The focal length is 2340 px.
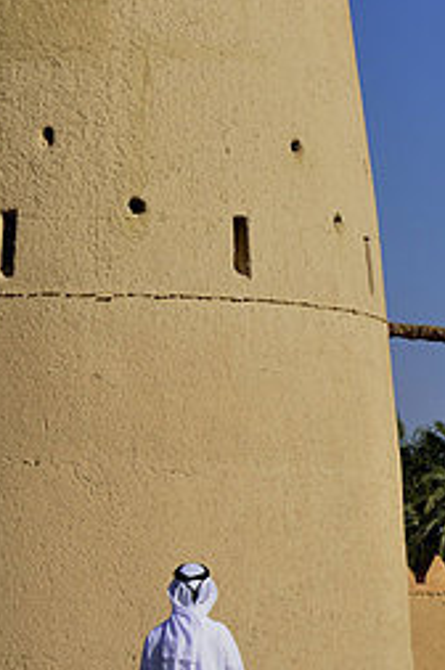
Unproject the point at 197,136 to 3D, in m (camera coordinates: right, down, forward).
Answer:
(-0.20, -1.58, 18.54)

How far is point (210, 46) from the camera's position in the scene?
1870 centimetres

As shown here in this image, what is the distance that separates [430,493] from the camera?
128ft

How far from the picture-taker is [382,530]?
19437mm

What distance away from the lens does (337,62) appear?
1993 cm

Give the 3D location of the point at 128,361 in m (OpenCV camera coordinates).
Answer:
(-0.73, 0.21, 18.10)

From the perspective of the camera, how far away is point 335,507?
1884 centimetres

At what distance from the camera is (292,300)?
18.8 m

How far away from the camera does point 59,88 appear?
18.4m

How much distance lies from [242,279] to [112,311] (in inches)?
44.0

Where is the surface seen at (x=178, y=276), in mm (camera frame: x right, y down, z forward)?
(-342, -456, 18283)

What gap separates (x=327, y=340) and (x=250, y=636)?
251 centimetres

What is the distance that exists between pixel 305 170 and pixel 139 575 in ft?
12.1

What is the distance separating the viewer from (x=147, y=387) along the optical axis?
59.3 ft

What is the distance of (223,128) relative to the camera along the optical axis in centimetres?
1866

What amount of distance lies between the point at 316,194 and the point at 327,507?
101 inches

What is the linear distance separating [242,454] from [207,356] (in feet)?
2.67

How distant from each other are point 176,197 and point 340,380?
2083 millimetres
